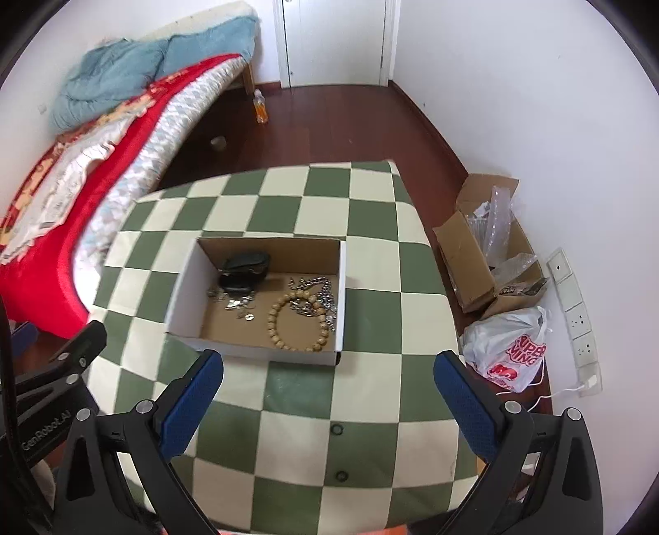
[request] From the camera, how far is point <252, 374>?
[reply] 25.7 cm
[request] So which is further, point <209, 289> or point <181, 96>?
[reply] point <181, 96>
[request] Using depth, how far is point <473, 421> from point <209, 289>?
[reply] 30.8 cm
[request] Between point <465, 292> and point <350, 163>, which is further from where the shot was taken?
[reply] point <465, 292>
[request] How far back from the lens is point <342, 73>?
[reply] 158.1 cm
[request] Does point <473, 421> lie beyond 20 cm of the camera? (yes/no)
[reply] no
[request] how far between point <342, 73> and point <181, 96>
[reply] 151.9 cm
